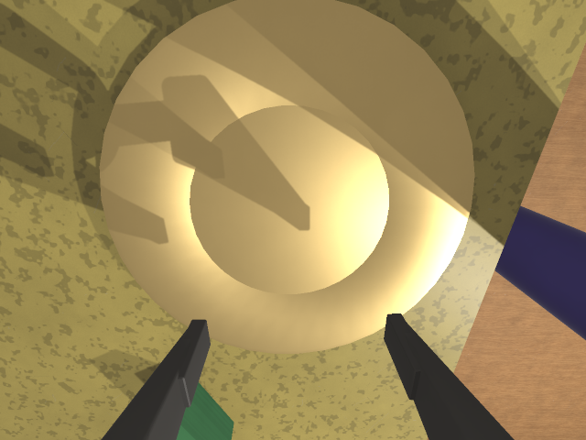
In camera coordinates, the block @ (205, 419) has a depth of 24 cm.
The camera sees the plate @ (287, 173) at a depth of 18 cm.
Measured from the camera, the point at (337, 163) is 18 cm away.
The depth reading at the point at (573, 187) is 84 cm.
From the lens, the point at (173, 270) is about 19 cm away.
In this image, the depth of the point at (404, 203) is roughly 18 cm.
